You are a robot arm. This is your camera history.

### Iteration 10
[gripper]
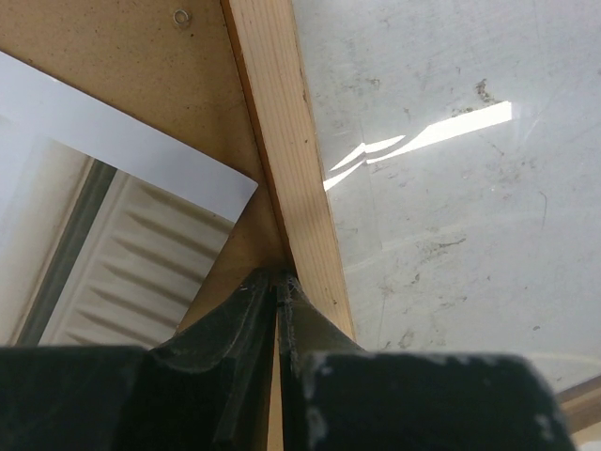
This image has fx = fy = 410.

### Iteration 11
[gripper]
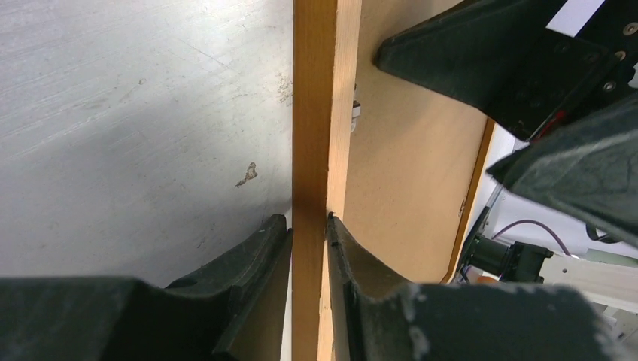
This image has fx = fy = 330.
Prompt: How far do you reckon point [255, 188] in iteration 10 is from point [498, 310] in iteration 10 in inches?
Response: ~5.5 inches

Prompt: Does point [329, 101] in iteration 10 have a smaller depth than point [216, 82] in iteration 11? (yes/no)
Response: no

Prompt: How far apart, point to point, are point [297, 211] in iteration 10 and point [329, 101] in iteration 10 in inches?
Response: ~1.5 inches

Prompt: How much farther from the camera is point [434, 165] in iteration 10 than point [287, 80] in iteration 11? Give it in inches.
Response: 1.1 inches

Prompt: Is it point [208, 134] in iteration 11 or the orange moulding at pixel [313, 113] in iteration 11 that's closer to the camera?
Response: point [208, 134] in iteration 11

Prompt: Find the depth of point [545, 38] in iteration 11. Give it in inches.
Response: ~6.3 inches

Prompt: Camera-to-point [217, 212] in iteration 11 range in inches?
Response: ~4.8 inches

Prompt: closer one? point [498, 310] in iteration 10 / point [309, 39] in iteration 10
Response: point [309, 39] in iteration 10

